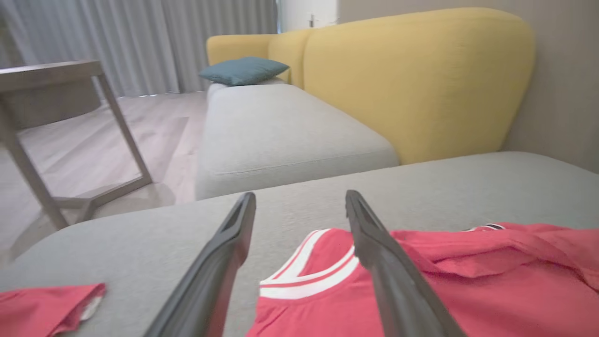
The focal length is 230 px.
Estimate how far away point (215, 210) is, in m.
0.35
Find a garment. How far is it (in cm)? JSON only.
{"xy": [512, 276], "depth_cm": 19.9}
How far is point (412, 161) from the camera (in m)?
0.68
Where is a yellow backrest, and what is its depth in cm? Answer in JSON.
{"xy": [425, 71], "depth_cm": 57.9}
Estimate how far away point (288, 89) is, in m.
1.32
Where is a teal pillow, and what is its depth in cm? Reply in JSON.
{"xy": [248, 70], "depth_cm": 152.4}
